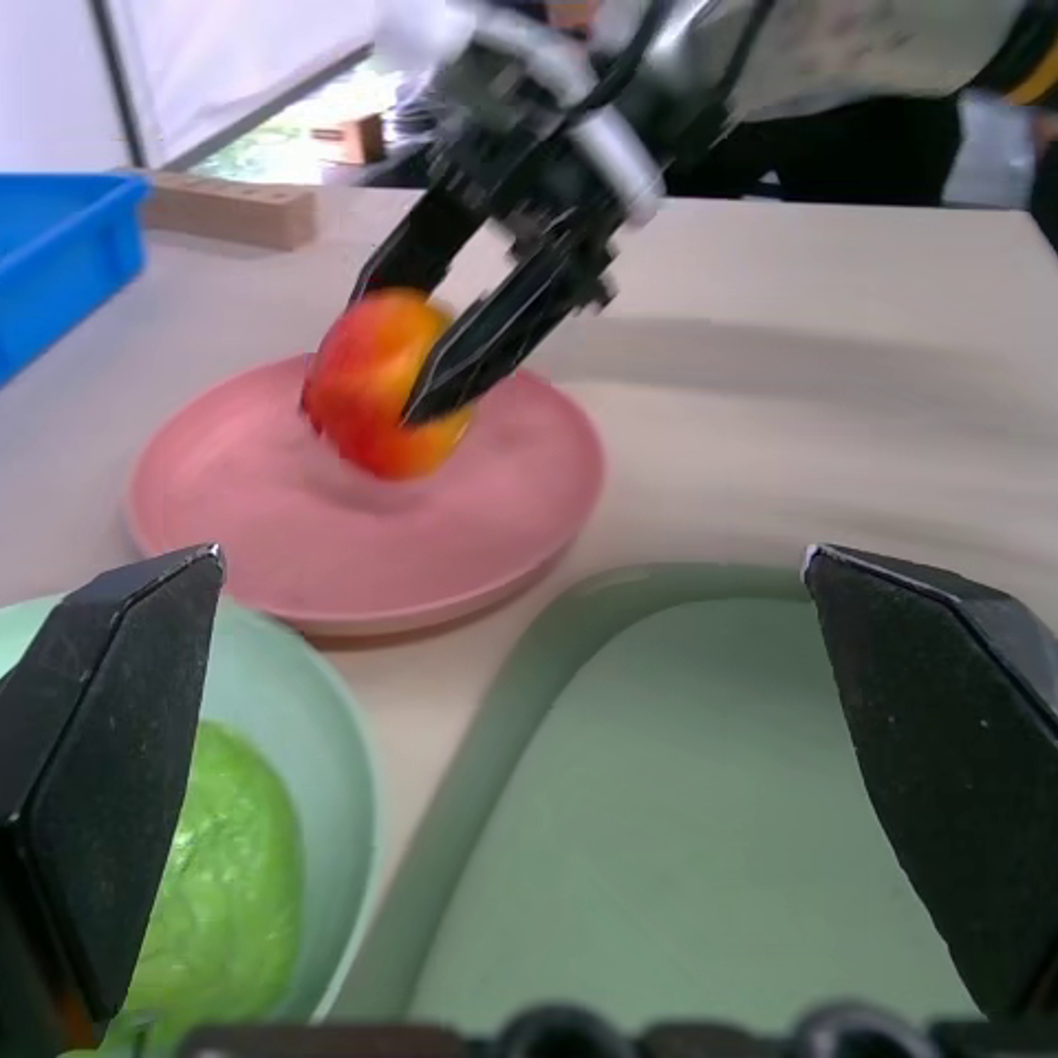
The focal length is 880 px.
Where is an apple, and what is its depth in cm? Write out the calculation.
Pixel: (369, 362)
Endpoints: (345, 460), (444, 311)
Span in the image = √((444 − 345)² + (460 − 311)²) = 179 px
Physical span ≈ 6.5 cm
Distance from the camera = focal length × physical span / span in the image = 880 × 6.5 / 179 = 32.0 cm
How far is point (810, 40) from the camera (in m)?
0.282
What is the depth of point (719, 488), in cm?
35.8
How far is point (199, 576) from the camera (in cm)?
9.7
